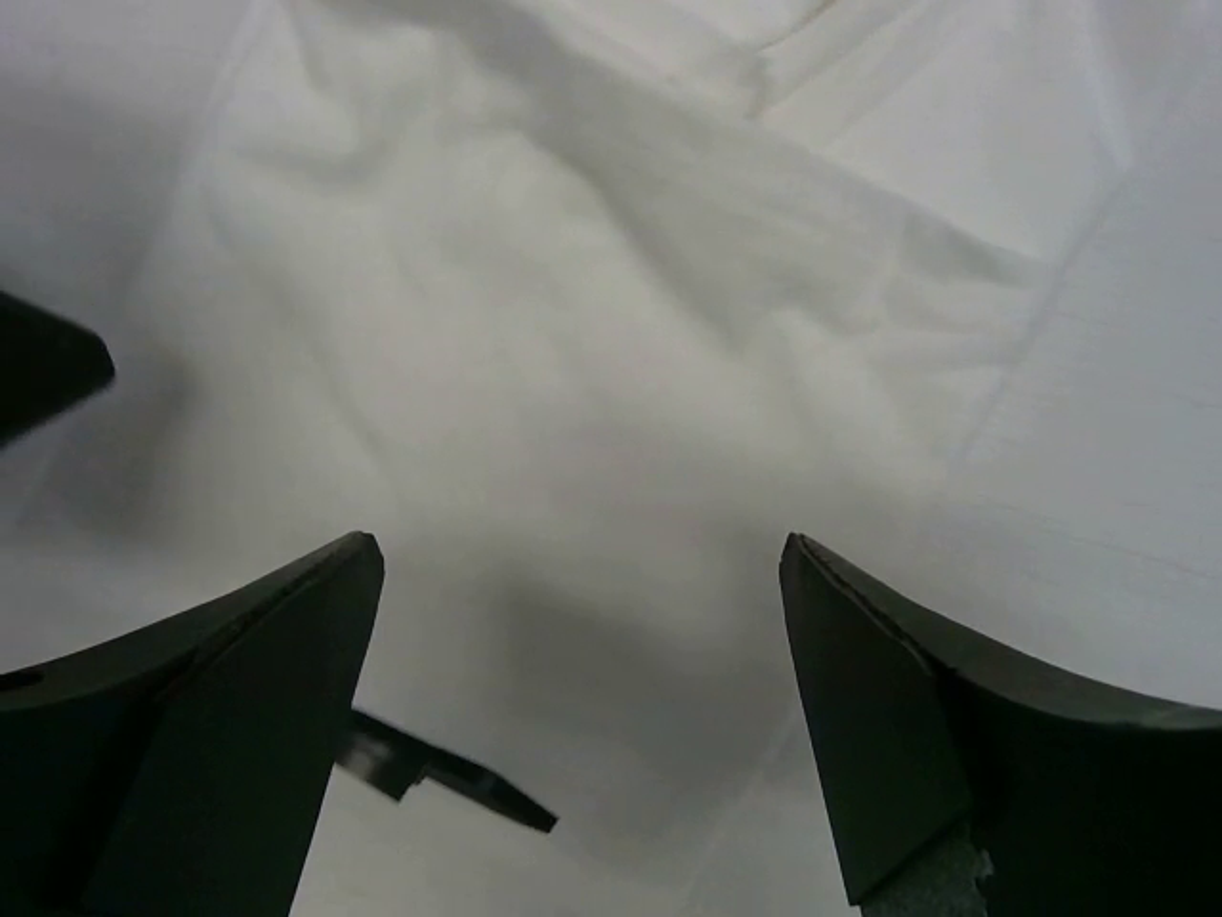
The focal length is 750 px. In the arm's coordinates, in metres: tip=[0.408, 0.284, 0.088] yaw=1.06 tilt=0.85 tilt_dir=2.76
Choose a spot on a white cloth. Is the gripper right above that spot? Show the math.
White cloth: at (579, 300)
Going straight down, the gripper lands at: (625, 515)
Error right in the picture ≈ -0.013 m
Error up in the picture ≈ 0.062 m
Picture right, in the arm's axes = (cos(yaw), sin(yaw)) = (cos(1.06), sin(1.06)) = (0.489, 0.872)
Picture up, in the arm's axes = (-sin(yaw), cos(yaw)) = (-0.872, 0.489)
Move = error right × picture right + error up × picture up = -0.013 × (0.489, 0.872) + 0.062 × (-0.872, 0.489) = (-0.060, 0.019) m
Target = tip + move = (0.408, 0.284) + (-0.060, 0.019) = (0.348, 0.303) m
Length of the move = √((-0.060)² + 0.019²) = 0.063 m
Lined up (within 0.02 m)? 0.063 ≥ 0.02, so no
